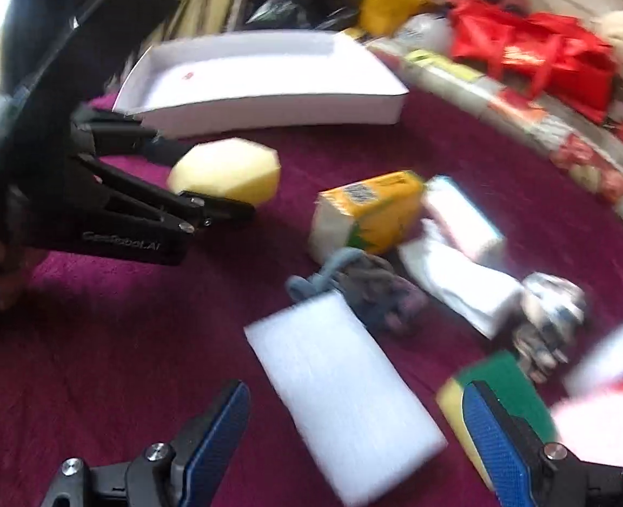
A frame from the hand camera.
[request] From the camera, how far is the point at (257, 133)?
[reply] roughly 31.3 centimetres
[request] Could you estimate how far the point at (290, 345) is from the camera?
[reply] roughly 14.2 centimetres
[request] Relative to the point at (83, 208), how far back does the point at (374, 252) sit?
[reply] roughly 10.7 centimetres
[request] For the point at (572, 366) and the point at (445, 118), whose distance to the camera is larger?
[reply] the point at (445, 118)
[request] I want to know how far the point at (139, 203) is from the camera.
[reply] roughly 12.2 centimetres
